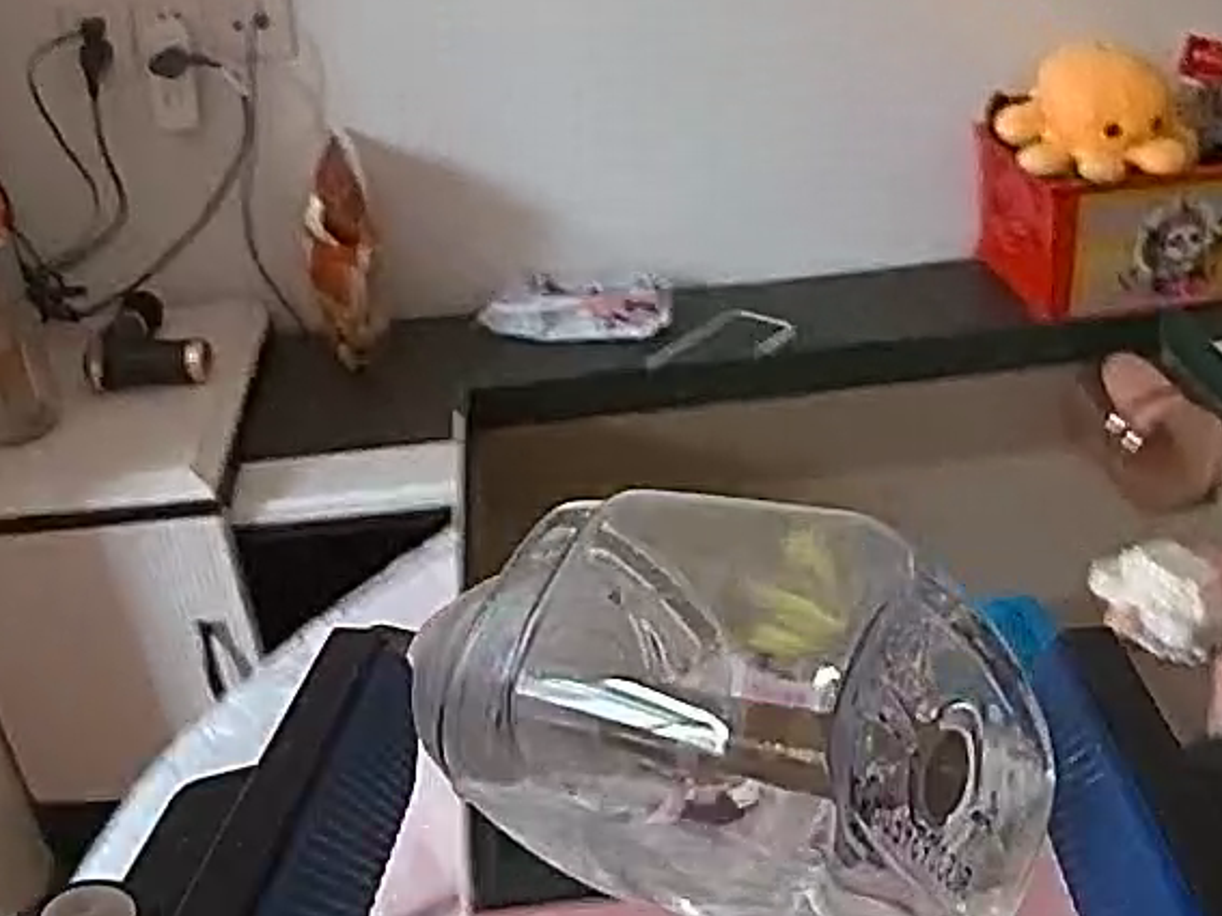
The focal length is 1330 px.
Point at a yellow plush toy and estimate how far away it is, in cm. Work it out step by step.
Position in the image: (1093, 115)
Edge pixels: (996, 114), (1173, 114)
Size in pixels = 1173 − 996 = 177 px
Physical size ≈ 18.4 cm
Distance = focal length × physical size ÷ size in pixels = 1330 × 18.4 ÷ 177 = 138.3 cm
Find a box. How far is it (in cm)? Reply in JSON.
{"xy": [1214, 231], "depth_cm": 133.0}
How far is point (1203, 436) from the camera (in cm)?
46.1
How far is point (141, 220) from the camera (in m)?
1.322
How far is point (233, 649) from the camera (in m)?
1.118
